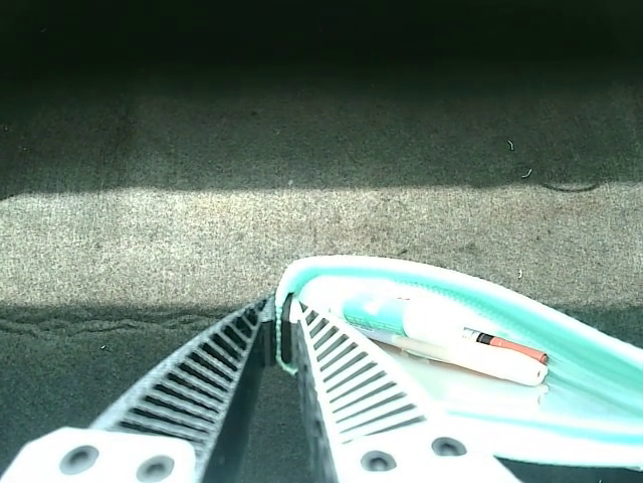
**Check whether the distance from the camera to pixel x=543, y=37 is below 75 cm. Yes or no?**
yes

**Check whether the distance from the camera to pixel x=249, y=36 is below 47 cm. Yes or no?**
yes

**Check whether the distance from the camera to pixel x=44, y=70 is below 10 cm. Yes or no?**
no

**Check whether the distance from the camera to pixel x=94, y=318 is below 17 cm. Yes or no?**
no

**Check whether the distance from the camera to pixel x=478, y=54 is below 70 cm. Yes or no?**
yes

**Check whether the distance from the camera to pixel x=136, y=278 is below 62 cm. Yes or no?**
yes

